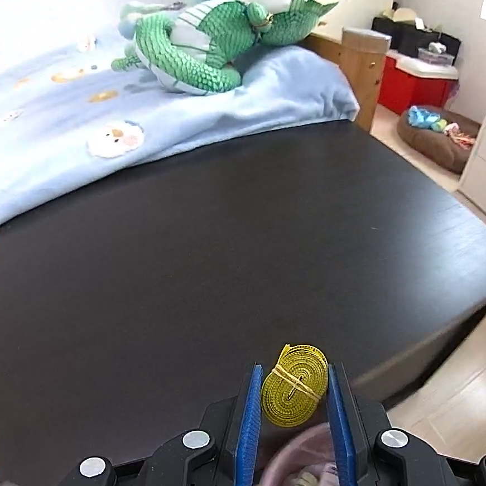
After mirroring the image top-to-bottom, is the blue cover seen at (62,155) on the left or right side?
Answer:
left
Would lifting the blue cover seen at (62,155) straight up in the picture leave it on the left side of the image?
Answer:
yes
